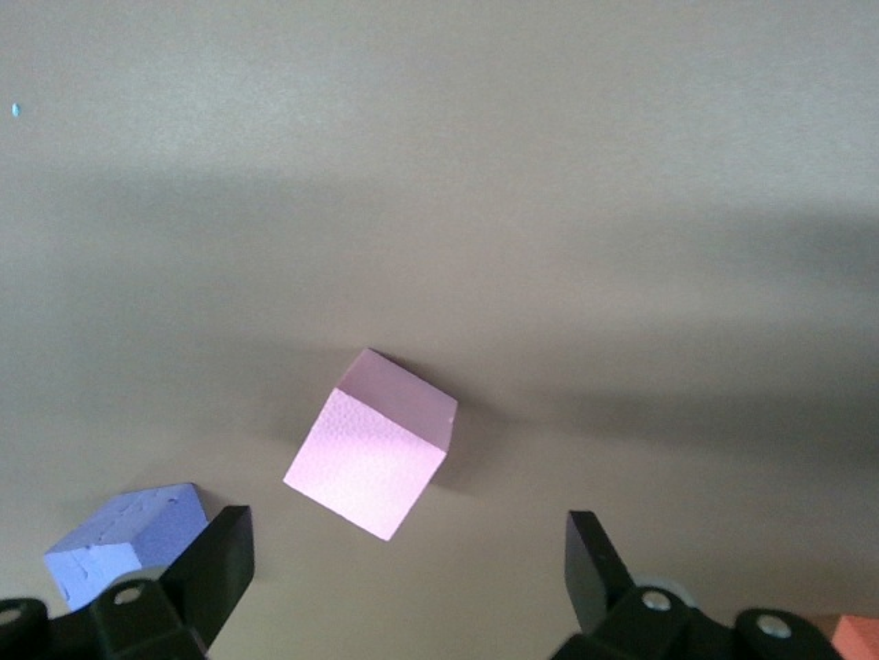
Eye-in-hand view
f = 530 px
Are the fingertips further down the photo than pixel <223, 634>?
no

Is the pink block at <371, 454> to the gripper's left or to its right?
left

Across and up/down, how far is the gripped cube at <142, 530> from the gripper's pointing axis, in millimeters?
left 162, down 60

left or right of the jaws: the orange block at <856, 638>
right

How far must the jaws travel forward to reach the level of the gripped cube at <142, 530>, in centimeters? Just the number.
13.2

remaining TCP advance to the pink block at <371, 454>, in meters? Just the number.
0.085

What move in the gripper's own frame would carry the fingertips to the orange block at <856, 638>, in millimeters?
right 243, down 120, forward 126

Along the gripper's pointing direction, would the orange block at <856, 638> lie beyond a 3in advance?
yes

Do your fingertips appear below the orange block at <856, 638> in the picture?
no

